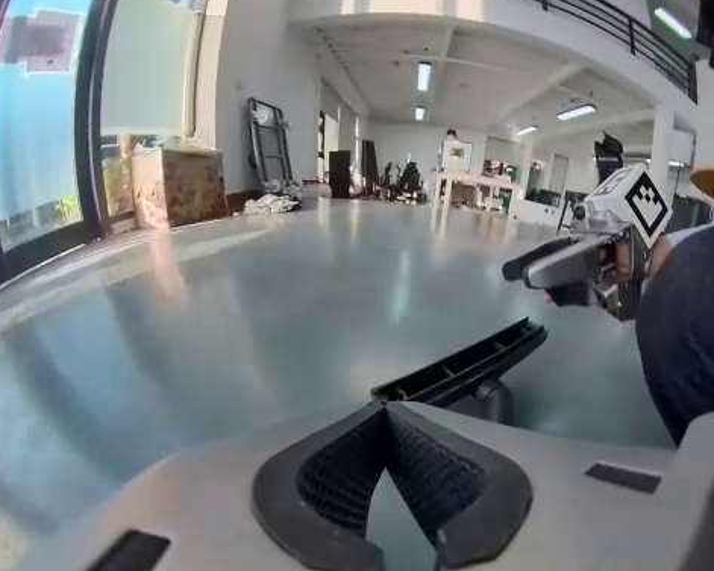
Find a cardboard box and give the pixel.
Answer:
(175, 184)

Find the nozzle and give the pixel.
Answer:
(466, 362)

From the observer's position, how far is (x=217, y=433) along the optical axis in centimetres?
21.8

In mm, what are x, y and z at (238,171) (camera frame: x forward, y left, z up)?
(2100, 1217, 1150)

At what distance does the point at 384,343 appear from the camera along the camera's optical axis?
1.242ft

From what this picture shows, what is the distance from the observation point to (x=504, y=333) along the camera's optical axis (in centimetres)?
27.8

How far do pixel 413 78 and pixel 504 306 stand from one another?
5.664 meters

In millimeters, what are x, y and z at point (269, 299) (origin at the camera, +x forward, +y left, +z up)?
(504, 198, -30)

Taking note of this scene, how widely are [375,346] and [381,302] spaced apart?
0.151 metres

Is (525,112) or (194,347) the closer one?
(194,347)

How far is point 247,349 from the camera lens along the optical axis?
0.354 meters

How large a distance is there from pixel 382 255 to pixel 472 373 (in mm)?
619

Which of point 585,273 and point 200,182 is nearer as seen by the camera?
point 585,273

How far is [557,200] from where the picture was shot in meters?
6.029

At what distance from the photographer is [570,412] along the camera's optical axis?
0.219 metres

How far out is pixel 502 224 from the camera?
1892 millimetres

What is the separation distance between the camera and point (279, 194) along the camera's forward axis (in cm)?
234.9

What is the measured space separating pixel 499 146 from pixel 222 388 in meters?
8.837

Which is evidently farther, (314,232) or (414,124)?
(414,124)
